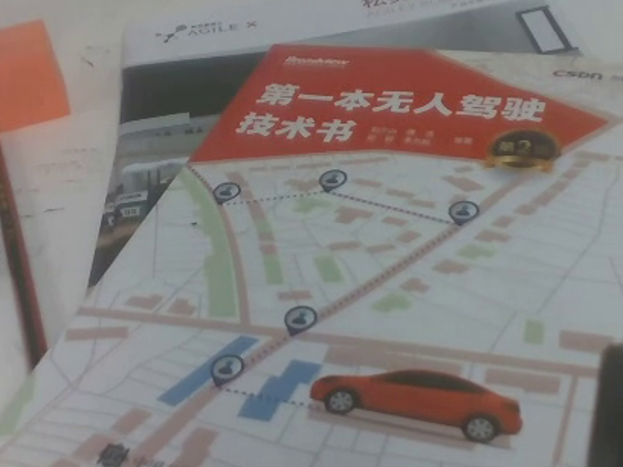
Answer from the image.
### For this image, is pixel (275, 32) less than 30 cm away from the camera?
nope

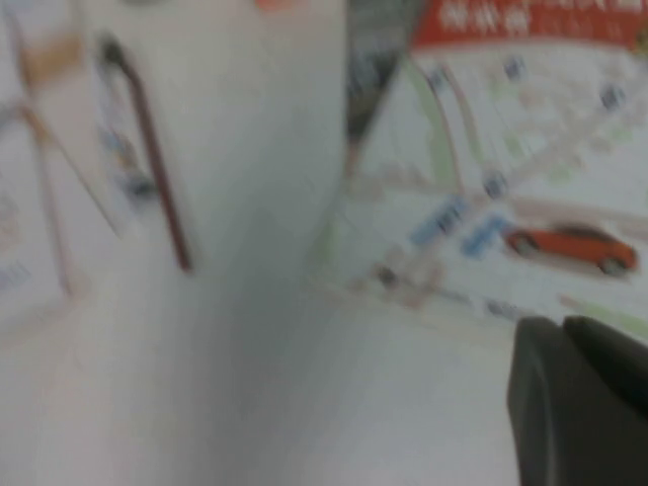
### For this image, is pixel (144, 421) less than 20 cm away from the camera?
nope

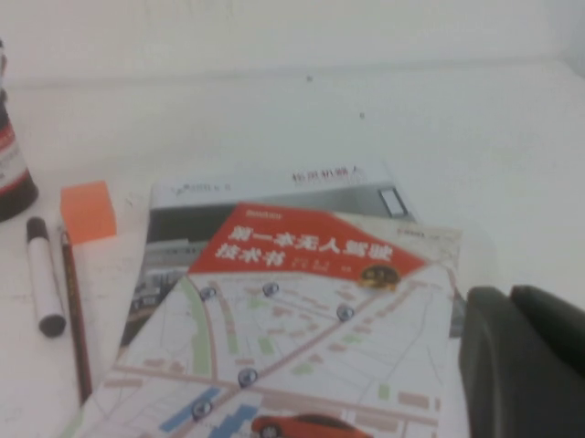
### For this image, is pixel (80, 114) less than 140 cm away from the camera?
yep

